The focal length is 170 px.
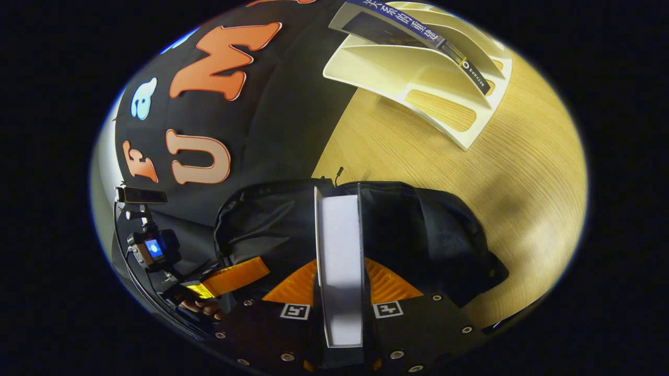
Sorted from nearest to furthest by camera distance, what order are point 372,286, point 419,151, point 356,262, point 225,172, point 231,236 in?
1. point 372,286
2. point 356,262
3. point 231,236
4. point 419,151
5. point 225,172

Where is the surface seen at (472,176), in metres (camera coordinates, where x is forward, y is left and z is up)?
(0.165, -0.179, 0.025)

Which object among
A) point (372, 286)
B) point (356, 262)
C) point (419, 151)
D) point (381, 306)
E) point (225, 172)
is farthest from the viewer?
point (225, 172)

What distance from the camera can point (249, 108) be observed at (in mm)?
429

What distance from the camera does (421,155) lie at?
249 mm

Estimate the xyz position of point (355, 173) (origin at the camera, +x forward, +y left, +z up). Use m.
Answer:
(0.425, -0.051, 0.057)

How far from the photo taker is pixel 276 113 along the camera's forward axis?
19.10 inches

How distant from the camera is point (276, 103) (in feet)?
1.490

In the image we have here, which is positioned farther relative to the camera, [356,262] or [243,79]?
[243,79]

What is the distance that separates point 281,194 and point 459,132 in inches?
10.19

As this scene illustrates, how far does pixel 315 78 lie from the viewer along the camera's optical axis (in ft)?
1.366

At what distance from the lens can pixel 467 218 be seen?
144mm

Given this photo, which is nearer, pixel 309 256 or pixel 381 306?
pixel 381 306

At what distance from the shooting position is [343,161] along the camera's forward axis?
49.5 cm

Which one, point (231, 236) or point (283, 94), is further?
point (283, 94)

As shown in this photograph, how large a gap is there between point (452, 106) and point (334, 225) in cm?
27.3

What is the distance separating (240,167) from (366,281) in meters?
0.685

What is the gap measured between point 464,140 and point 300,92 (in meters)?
0.498

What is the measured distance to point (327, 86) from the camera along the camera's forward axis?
455 mm

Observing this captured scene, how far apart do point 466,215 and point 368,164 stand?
270mm

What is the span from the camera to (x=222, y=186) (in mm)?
648

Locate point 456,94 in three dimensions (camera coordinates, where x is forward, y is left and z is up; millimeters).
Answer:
(172, -197, 185)

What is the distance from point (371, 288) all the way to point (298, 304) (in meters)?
0.046
